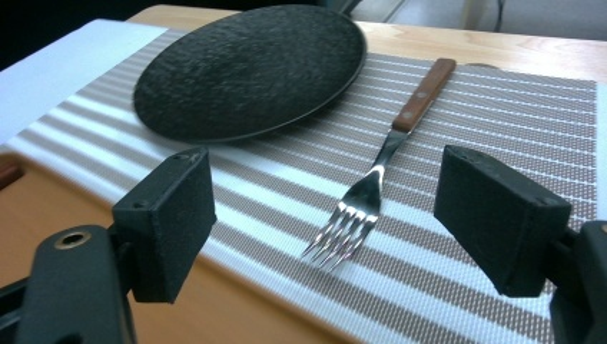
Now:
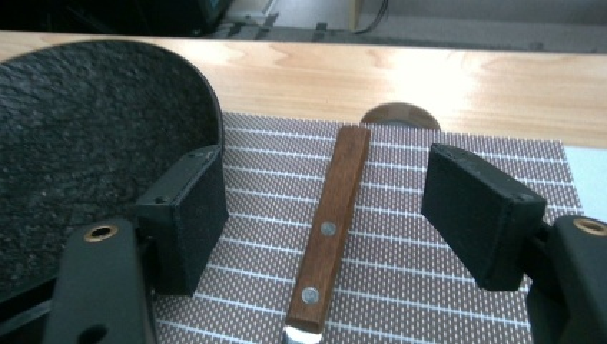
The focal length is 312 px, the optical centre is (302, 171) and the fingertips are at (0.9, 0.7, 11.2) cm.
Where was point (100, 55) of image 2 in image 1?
[292, 13]
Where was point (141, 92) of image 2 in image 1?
[315, 33]
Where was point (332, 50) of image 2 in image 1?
[438, 31]
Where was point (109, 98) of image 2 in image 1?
[294, 35]
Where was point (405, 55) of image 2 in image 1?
[494, 37]
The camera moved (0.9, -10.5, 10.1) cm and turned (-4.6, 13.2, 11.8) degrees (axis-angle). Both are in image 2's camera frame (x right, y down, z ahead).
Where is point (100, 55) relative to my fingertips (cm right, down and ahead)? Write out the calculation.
Match in image 1: (292, 13)
Lens distortion: small
Without the rotation = (292, 13) rotated by (4.6, -13.2, -11.8) degrees = (178, -15)
Parallax in x = 178 - 100 = 78 px
Pixels from centre = 178 - 302 = -124 px
Depth = (focal length × move right - pixels from centre × move ahead) / parallax = (312 × 0.9 - (-124) × 10.1) / 78 = (280.8 - (-1252.4)) / 78 = 1533.2 / 78 = 19.7 cm
Right of the camera ≈ -12.9 cm
Down from the camera ≈ -7.4 cm
From the fingertips = (right, down, depth) - fingertips = (-12.9, -7.4, 19.7) - (0.9, 0.7, 11.2) = (-13.8, -8.1, 8.5) cm
Between the fingers? no
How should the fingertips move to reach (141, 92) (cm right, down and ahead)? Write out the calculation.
Match in image 1: (315, 33)
Lens distortion: small
Without the rotation = (315, 33) rotated by (4.6, -13.2, -11.8) degrees = (208, 5)
Parallax in y = 5 - 92 = -87 px
Pixels from centre = 5 - 171 = -166 px
Depth = (focal length × move down - pixels from centre × move ahead) / parallax = (312 × (-10.5) - (-166) × 10.1) / (-87) = (-3276 - (-1676.6)) / (-87) = -1599.4 / (-87) = 18.4 cm
Right of the camera = (x - centre x) × depth / focal length = (141 - 302) × 18.4 / 312 = -9.5 cm
Down from the camera = (y - centre y) × depth / focal length = (92 - 171) × 18.4 / 312 = -4.7 cm
From the fingertips = (right, down, depth) - fingertips = (-9.5, -4.7, 18.4) - (0.9, 0.7, 11.2) = (-10.4, -5.4, 7.2) cm
Between the fingers? no
